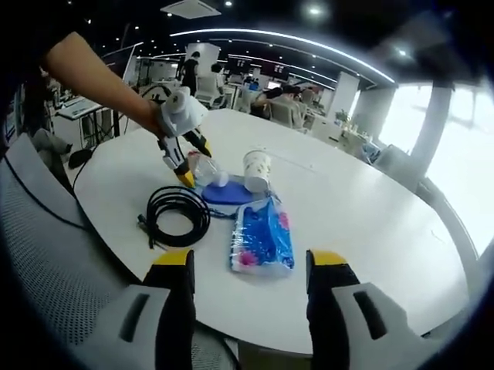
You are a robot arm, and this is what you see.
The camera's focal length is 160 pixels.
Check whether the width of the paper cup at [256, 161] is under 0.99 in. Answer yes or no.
No
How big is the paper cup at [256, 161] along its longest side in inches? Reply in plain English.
I'd say 4.0 in.
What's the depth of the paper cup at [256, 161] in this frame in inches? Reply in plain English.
14.7 in.
